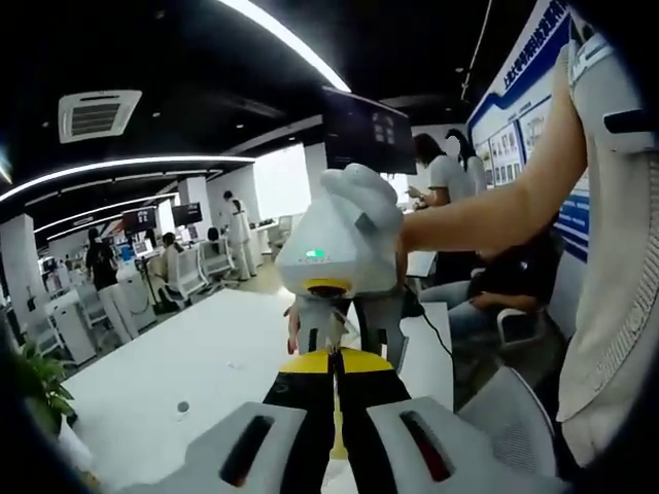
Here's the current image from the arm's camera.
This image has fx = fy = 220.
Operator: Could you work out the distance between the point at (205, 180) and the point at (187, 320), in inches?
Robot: Best guess: 250.4in.
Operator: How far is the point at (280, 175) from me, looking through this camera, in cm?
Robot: Estimated at 544.0cm.
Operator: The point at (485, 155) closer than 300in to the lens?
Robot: yes
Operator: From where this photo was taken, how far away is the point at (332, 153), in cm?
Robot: It's roughly 72.4cm from the lens.
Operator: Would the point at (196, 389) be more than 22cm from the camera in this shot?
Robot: yes
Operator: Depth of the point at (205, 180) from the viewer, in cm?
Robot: Around 568.9cm.
